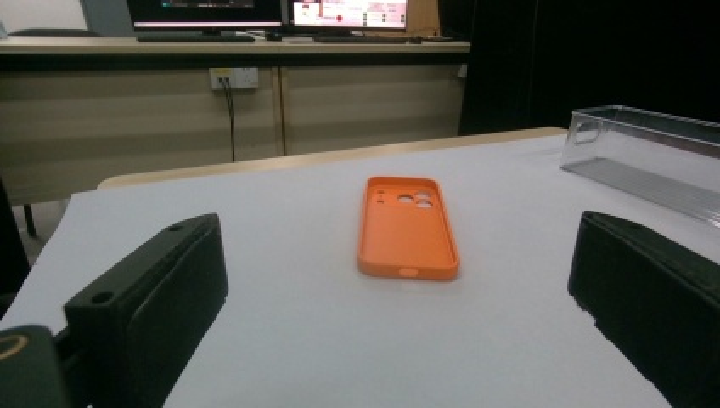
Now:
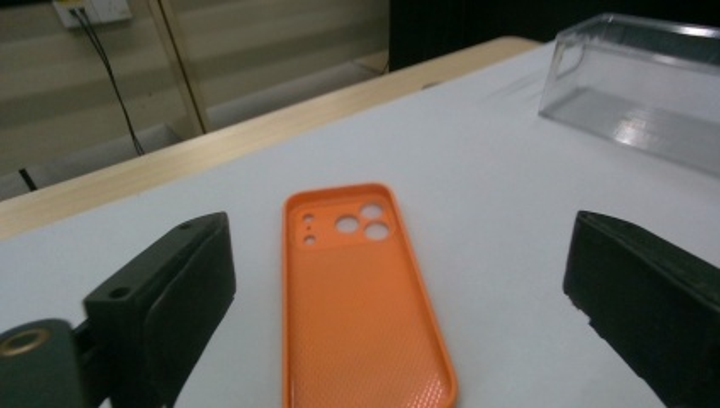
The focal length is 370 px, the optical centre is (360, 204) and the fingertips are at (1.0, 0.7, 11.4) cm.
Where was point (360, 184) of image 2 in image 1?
[419, 178]
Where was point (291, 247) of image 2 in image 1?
[368, 203]
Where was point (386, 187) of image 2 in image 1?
[436, 183]
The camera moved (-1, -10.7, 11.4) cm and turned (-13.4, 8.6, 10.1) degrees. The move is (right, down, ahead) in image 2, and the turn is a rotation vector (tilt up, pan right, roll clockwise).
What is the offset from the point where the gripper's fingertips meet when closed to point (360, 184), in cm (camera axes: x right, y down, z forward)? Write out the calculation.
In image 1: (419, 178)
Lens distortion: small
Without the rotation = (419, 178) rotated by (13.4, -8.6, -10.1) degrees = (351, 84)
Parallax in y = 84 - 184 = -100 px
Pixels from centre = 84 - 204 = -120 px
Depth = (focal length · move down - pixels from centre · move ahead) / parallax = (370 · (-10.7) - (-120) · 11.4) / (-100) = (-3959 - (-1368)) / (-100) = -2591 / (-100) = 25.9 cm
Right of the camera = (x - centre x) · depth / focal length = (360 - 360) · 25.9 / 370 = 0.0 cm
Down from the camera = (y - centre y) · depth / focal length = (184 - 204) · 25.9 / 370 = -1.4 cm
Offset = (right, down, depth) - fingertips = (0.0, -1.4, 25.9) - (1.0, 0.7, 11.4) = (-1.0, -2.1, 14.5) cm
Between the fingers? no
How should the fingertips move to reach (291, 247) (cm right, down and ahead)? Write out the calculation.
In image 1: (368, 203)
Lens distortion: small
Without the rotation = (368, 203) rotated by (13.4, -8.6, -10.1) degrees = (303, 118)
Parallax in y = 118 - 247 = -129 px
Pixels from centre = 118 - 204 = -86 px
Depth = (focal length · move down - pixels from centre · move ahead) / parallax = (370 · (-10.7) - (-86) · 11.4) / (-129) = (-3959 - (-980.4)) / (-129) = -2978.6 / (-129) = 23.1 cm
Right of the camera = (x - centre x) · depth / focal length = (291 - 360) · 23.1 / 370 = -4.3 cm
Down from the camera = (y - centre y) · depth / focal length = (247 - 204) · 23.1 / 370 = 2.7 cm
Offset = (right, down, depth) - fingertips = (-4.3, 2.7, 23.1) - (1.0, 0.7, 11.4) = (-5.3, 2.0, 11.7) cm
Between the fingers? no
